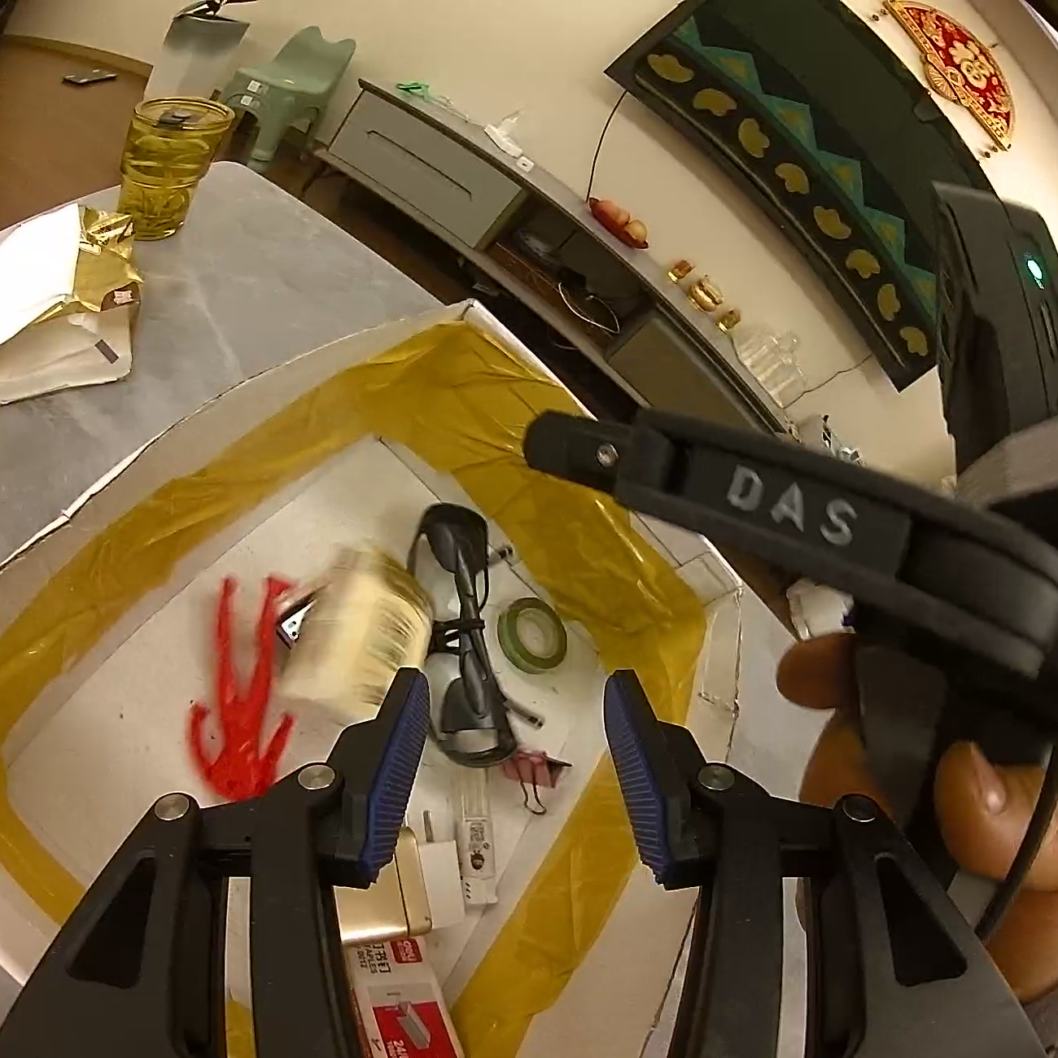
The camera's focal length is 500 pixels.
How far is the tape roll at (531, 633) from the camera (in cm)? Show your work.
True size: about 4.8 cm
Edge pixels: (510, 604), (552, 667)
Apparent size = sqrt((552 - 510)^2 + (667 - 604)^2) = 76 px
Distance = focal length * true size / apparent size = 500 * 4.8 / 76 = 31.6 cm
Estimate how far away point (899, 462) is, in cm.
156.4
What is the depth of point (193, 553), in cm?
18.6
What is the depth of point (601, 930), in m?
0.15
